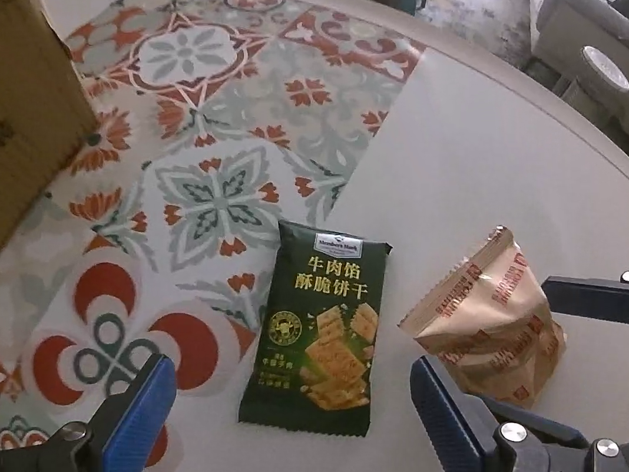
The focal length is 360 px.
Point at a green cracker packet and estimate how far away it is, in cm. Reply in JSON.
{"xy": [308, 383], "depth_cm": 13.6}
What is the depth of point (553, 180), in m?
0.189
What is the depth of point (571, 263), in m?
0.169
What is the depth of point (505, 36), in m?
1.394
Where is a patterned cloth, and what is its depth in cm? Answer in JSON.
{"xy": [239, 106], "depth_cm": 19.7}
